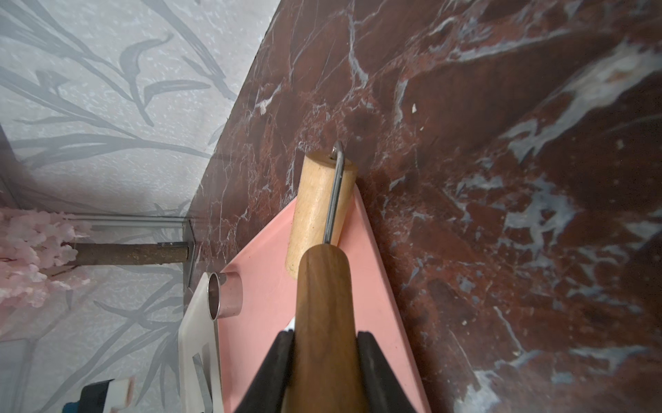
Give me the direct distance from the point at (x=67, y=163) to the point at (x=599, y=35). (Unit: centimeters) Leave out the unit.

84.5

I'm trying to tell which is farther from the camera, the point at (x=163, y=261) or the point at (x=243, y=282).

point at (x=163, y=261)

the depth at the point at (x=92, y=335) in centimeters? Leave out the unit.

65.8

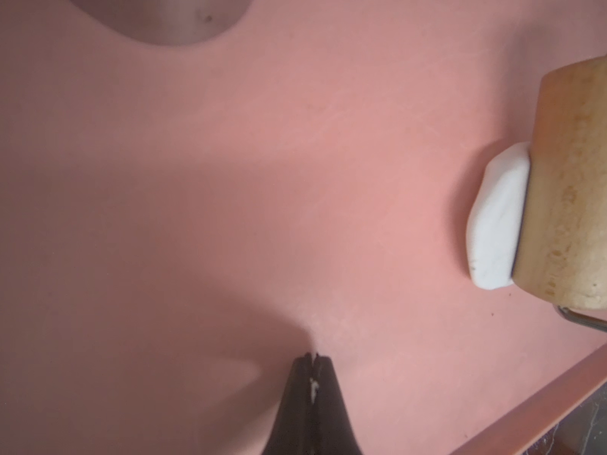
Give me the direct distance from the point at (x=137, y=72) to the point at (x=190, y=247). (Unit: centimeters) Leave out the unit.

4.7

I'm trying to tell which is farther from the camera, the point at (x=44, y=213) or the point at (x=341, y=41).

point at (x=341, y=41)

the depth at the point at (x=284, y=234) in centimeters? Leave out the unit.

9.0

